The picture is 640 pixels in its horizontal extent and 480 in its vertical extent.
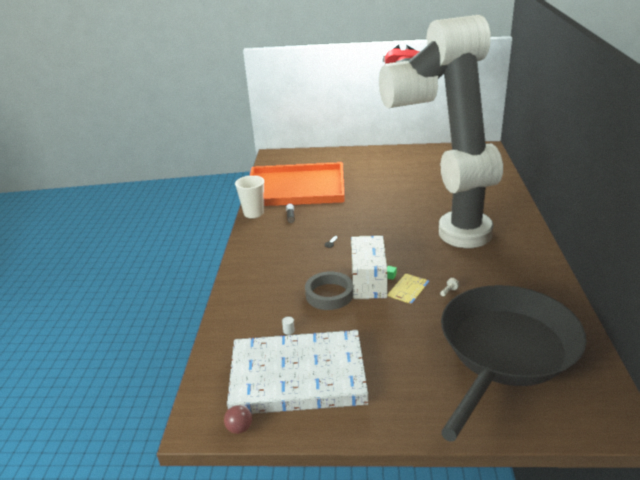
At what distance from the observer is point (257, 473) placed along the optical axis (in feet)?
5.850

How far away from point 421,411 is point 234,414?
29.2 cm

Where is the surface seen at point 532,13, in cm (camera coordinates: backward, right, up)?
(-144.4, 52.5, 56.0)

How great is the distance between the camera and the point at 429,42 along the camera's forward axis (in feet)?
4.039

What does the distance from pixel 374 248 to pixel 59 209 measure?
267.6 centimetres

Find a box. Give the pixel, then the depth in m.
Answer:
[369,267], 1.140 m

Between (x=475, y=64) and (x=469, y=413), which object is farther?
(x=475, y=64)

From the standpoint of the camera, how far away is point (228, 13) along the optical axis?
3.130 m

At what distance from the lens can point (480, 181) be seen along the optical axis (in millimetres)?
1236

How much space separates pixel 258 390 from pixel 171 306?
5.427ft

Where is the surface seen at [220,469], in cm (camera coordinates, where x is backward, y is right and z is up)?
(-180.3, -30.7, -70.8)

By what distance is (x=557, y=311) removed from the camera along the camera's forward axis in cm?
105.8

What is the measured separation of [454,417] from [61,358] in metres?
1.890

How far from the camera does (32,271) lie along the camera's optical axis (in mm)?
2804

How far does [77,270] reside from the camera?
2.790m

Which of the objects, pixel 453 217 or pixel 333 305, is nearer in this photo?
pixel 333 305

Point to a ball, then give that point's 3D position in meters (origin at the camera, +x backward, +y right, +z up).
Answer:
[238,419], at (-0.883, -0.123, -0.271)

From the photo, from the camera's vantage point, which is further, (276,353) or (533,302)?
(533,302)

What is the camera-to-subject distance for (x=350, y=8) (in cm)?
316.8
